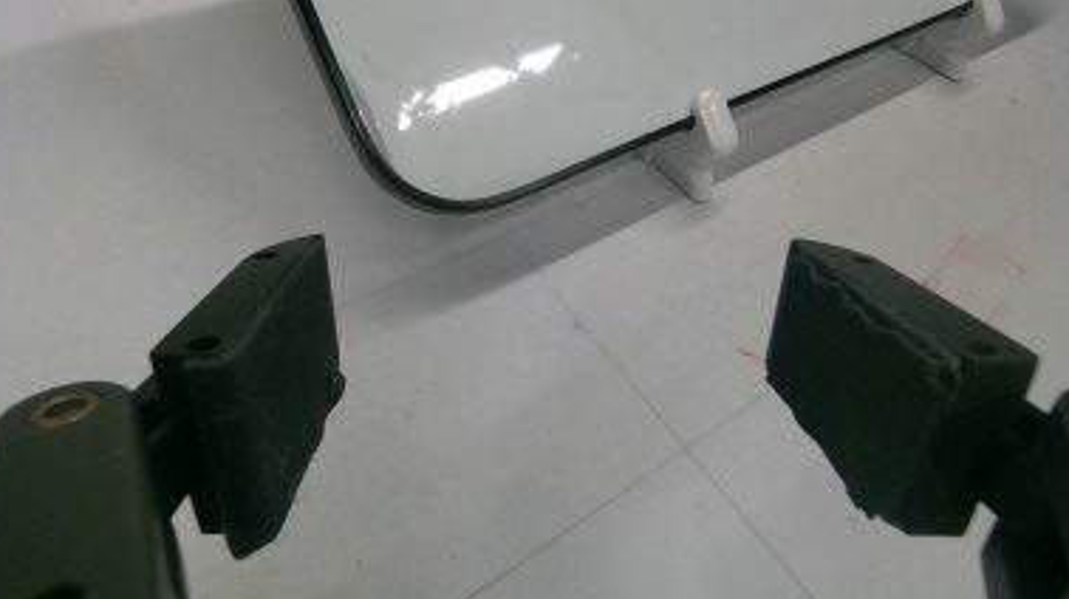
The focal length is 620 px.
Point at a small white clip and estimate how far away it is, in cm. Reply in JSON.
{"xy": [685, 153], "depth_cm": 22.1}
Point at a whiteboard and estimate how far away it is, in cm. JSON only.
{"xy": [499, 89], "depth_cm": 17.8}
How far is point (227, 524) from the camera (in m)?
0.080
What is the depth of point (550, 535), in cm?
15.7
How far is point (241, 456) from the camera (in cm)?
7.7
